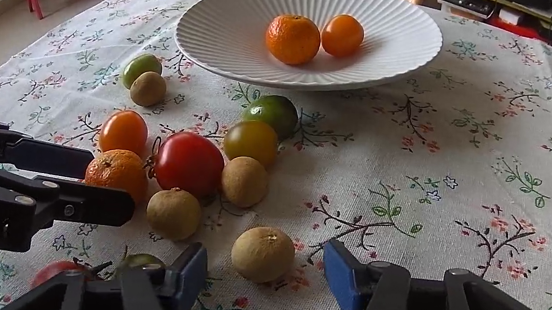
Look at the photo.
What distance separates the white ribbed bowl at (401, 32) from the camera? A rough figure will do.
27 centimeters or so.

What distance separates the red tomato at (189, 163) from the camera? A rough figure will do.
18 centimeters or so.

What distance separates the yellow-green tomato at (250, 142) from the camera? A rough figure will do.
19 centimeters or so.

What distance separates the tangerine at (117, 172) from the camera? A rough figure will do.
18 centimeters or so.

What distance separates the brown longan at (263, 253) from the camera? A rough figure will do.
14 centimeters or so.

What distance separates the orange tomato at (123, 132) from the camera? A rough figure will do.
21 centimeters or so.

